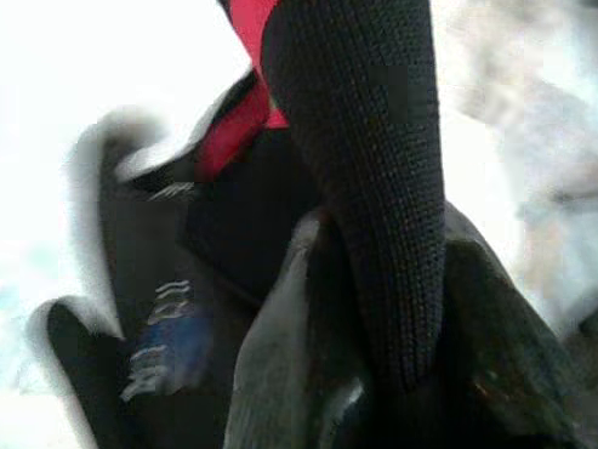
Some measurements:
(1) i need the depth for the surface at (494,68)
a) 100.7 centimetres b) 70.7 centimetres c) 49.6 centimetres
Solution: a
(2) How much greater is the camera distance to the surface at (494,47) than to the surface at (471,273)?
a) 93.0 centimetres b) 142.7 centimetres
Solution: a
(3) What's the z-distance of the surface at (336,102) from the camera?
a) 3.0 centimetres b) 5.8 centimetres
Solution: b
(4) Quick one: depth of the surface at (497,126)?
a) 105.3 centimetres b) 224.9 centimetres
Solution: a
(5) Camera distance of the surface at (328,182)?
a) 3.2 centimetres b) 6.2 centimetres
Solution: b
(6) The surface at (336,102) and the surface at (494,47): distance?
a) 107.3 centimetres b) 177.8 centimetres c) 488.1 centimetres d) 294.6 centimetres
Solution: a
